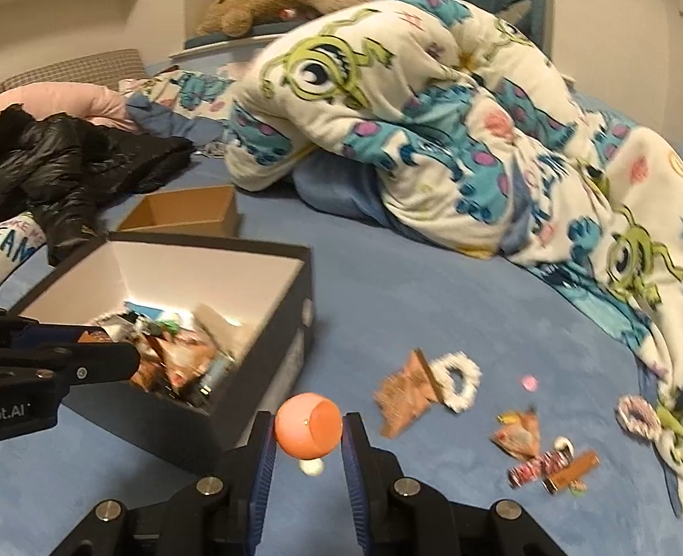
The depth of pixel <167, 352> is 272 millimetres.
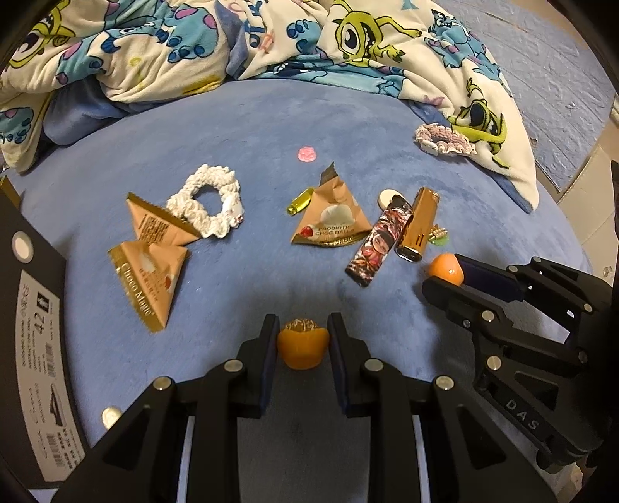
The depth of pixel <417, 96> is 274 millimetres.
